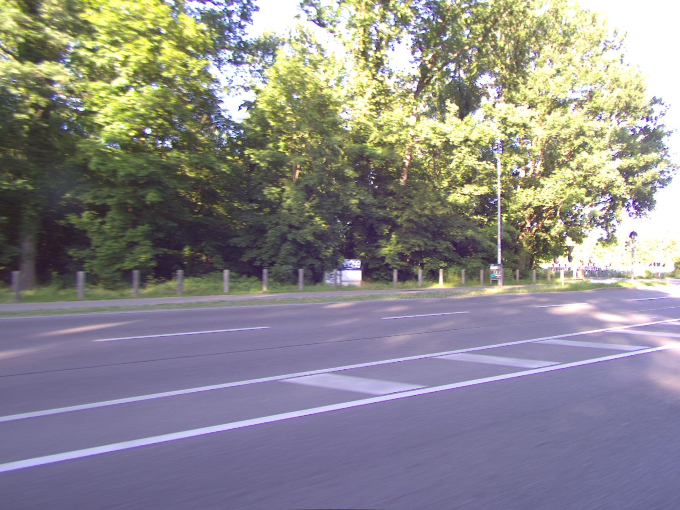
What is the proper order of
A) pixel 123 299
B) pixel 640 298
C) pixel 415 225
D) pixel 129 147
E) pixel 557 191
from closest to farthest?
pixel 123 299
pixel 640 298
pixel 129 147
pixel 415 225
pixel 557 191

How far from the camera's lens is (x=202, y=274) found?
749 inches

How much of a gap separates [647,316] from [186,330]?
10.9 metres

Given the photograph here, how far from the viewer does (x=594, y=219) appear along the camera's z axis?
3041 centimetres

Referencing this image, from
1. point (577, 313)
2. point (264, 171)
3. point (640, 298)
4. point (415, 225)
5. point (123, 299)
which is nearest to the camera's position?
point (577, 313)

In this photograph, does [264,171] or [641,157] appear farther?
[641,157]

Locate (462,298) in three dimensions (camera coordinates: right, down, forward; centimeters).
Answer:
(394, 137, 1348)

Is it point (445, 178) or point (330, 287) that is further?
point (445, 178)

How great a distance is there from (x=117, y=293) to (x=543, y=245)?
3091 centimetres

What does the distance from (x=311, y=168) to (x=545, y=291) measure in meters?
12.5

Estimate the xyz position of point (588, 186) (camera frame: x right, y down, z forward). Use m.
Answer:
(14.55, -3.83, 24.58)

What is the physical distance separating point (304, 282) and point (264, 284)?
2.43 m

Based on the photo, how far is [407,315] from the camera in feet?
32.4

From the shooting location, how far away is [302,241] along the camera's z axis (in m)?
20.0

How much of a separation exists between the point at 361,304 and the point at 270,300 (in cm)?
256

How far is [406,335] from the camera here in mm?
7439

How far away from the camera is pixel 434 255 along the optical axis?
24029 mm

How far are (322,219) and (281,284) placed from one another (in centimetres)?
375

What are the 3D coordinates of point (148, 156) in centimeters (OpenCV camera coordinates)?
(-693, -344, 1518)

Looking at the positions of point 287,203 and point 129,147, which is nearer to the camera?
point 129,147

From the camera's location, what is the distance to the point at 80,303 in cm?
1082

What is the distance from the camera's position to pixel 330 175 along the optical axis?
1211 inches

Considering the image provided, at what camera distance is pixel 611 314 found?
35.8 feet
